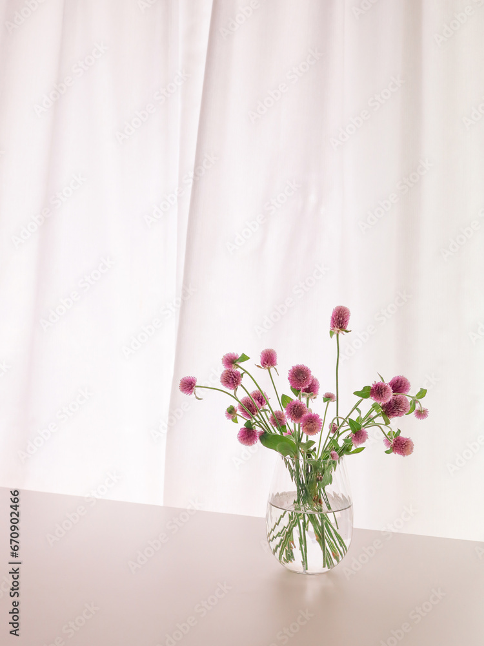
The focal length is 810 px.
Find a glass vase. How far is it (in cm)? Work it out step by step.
Position in the image: (310, 514)
Opposite edges: (308, 458), (310, 573)
Apparent size = sqrt((310 - 308)^2 + (573 - 458)^2) = 115 px
Physical size ≈ 11.8 cm
Depth = focal length * physical size / apparent size = 810 * 11.8 / 115 = 83.1 cm
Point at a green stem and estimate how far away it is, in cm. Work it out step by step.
Position in the image: (337, 375)
Opposite edges: (337, 333), (337, 416)
Apparent size = 416 - 333 = 83 px
Physical size ≈ 8.7 cm
Depth = focal length * physical size / apparent size = 810 * 8.7 / 83 = 84.9 cm
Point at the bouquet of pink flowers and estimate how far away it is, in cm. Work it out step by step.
Position in the image: (306, 426)
Opposite edges: (333, 565), (335, 307)
Apparent size = sqrt((335 - 333)^2 + (565 - 307)^2) = 258 px
Physical size ≈ 26.4 cm
Depth = focal length * physical size / apparent size = 810 * 26.4 / 258 = 82.9 cm
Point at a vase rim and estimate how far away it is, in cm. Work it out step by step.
Position in the image: (304, 458)
Opposite edges: (281, 457), (341, 459)
Apparent size = sqrt((341 - 281)^2 + (459 - 457)^2) = 60 px
Physical size ≈ 6.2 cm
Depth = focal length * physical size / apparent size = 810 * 6.2 / 60 = 83.7 cm
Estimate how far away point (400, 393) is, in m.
0.824
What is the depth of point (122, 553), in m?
0.895
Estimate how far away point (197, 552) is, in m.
0.906
